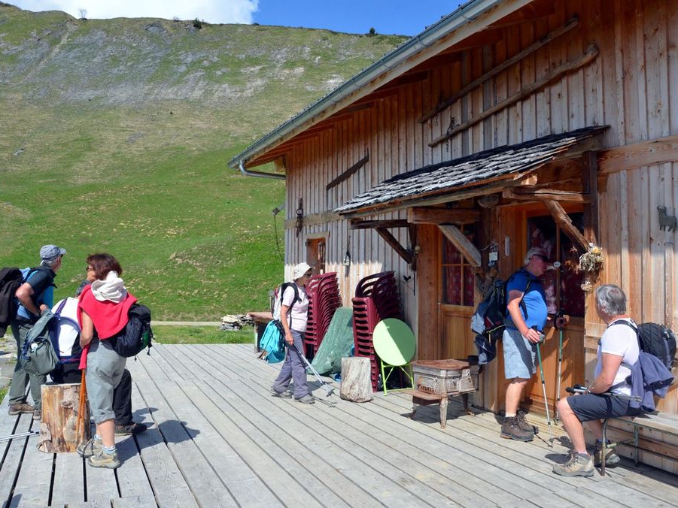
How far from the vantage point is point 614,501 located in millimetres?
3939

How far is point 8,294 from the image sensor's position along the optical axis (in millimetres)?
6171

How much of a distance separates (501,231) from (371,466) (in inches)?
110

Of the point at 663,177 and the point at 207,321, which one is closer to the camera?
the point at 663,177

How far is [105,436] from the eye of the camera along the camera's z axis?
15.6 ft

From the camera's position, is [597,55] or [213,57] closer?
[597,55]

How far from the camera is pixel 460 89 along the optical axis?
23.1ft

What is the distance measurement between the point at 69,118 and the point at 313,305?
5633 cm

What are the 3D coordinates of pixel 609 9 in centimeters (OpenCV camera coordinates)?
(231, -209, 518)

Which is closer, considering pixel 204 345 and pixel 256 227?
pixel 204 345

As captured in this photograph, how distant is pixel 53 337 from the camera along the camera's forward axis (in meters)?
5.52

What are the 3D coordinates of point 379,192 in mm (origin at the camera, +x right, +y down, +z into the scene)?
(479, -723, 7158)

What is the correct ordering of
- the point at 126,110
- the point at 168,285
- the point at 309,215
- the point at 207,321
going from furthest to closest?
the point at 126,110
the point at 168,285
the point at 207,321
the point at 309,215

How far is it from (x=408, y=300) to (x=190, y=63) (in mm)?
75874

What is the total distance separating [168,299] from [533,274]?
58.8ft

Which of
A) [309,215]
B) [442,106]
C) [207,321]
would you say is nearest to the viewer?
[442,106]

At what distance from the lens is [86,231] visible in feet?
103

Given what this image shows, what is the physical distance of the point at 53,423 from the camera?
5.11 m

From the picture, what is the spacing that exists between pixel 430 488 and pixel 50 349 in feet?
11.7

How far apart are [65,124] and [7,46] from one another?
3324 cm

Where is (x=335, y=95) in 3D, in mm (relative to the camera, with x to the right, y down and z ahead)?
(-48, -2022, 7754)

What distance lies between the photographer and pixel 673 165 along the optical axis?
457 centimetres

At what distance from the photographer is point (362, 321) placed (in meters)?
7.76
